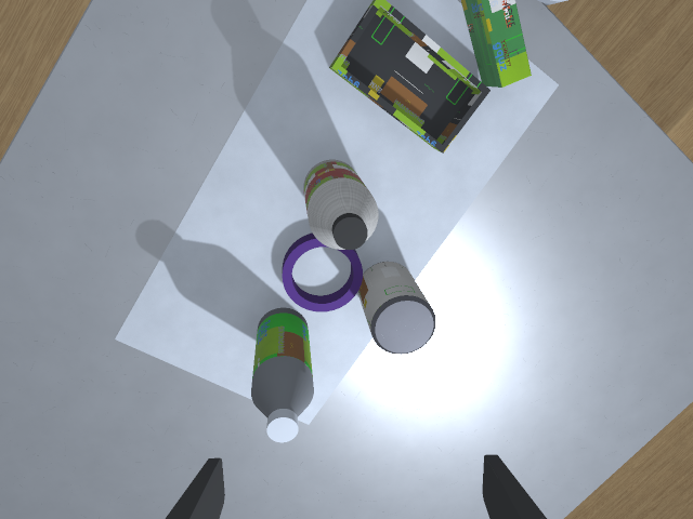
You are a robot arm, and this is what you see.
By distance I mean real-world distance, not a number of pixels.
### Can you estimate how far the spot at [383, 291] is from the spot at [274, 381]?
155 millimeters

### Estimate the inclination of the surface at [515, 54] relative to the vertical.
90°

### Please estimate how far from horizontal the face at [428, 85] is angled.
0°

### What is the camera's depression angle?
68°

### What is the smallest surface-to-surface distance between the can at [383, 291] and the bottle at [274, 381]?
77 millimeters

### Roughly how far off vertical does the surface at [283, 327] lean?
0°

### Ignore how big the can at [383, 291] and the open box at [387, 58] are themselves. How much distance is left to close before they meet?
149 millimeters

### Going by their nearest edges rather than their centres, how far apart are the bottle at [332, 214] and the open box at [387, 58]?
74 millimeters

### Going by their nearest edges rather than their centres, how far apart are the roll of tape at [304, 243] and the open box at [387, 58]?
151 millimeters

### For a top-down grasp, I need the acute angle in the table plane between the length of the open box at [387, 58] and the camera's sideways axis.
36°

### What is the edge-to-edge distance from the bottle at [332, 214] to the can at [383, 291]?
79 millimeters

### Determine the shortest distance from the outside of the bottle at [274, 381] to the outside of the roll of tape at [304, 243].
18 millimeters

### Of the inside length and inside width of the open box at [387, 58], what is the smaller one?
69 millimeters

